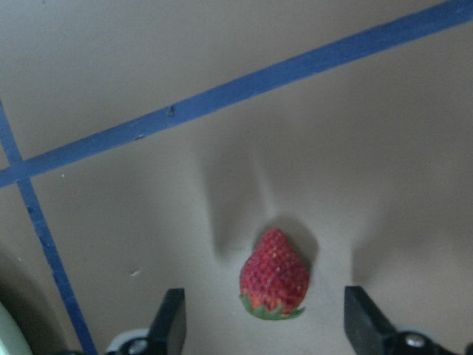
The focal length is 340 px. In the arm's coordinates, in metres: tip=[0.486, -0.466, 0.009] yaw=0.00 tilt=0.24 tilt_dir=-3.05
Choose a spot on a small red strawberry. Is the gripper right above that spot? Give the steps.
Small red strawberry: pixel (273, 275)
Going straight down, the gripper lands at: (263, 302)
Offset right in the picture ≈ 0.006 m
Offset up in the picture ≈ 0.017 m
Picture right, in the arm's axes = (cos(yaw), sin(yaw)) = (cos(0.00), sin(0.00)) = (1.000, 0.000)
Picture up, in the arm's axes = (-sin(yaw), cos(yaw)) = (0.000, 1.000)
Move = offset right * picture right + offset up * picture up = 0.006 * (1.000, 0.000) + 0.017 * (0.000, 1.000) = (0.006, 0.017) m
Goal = tip + move = (0.486, -0.466) + (0.006, 0.017) = (0.492, -0.449) m
Distance to move = sqrt(0.006^2 + 0.017^2) = 0.018 m
Lined up (within 0.02 m)? 0.018 < 0.02, so yes
